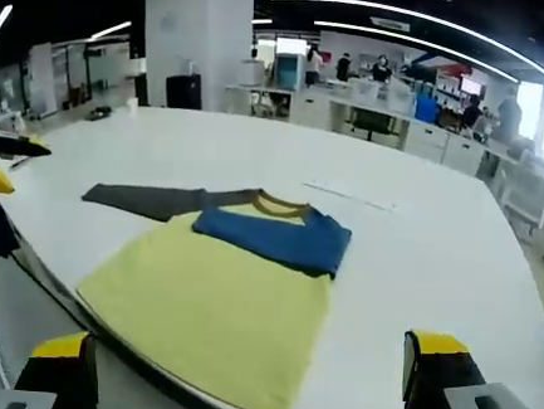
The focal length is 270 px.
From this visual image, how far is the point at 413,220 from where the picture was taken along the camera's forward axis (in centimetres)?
60.9

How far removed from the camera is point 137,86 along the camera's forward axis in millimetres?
3253

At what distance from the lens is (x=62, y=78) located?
168.66 inches

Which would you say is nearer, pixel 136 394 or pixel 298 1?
pixel 136 394

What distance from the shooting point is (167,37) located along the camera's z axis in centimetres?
261.7

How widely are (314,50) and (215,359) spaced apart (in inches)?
204.38

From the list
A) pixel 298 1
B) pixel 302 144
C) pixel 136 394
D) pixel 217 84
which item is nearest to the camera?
pixel 136 394

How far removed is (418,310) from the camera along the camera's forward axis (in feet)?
1.210

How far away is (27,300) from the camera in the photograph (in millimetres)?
272

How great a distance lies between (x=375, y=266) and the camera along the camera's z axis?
0.459m

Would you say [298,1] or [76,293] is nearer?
[76,293]

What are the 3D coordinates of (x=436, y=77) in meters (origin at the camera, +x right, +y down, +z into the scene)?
(3.822, -2.940, 4.731)

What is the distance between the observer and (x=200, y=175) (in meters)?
0.717

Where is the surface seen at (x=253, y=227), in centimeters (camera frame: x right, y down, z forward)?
(-3.7, 4.5, 52.6)

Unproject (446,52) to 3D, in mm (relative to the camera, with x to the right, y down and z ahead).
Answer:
(4485, -3877, 4802)

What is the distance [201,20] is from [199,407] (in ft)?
10.648

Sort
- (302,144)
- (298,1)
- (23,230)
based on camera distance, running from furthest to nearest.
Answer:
1. (298,1)
2. (302,144)
3. (23,230)

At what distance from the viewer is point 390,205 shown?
0.663m

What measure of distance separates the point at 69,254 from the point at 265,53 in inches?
254.43

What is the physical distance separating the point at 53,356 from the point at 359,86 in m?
2.658

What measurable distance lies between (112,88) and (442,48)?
8.133 metres

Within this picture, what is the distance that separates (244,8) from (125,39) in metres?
4.023

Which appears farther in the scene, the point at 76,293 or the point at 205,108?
the point at 205,108
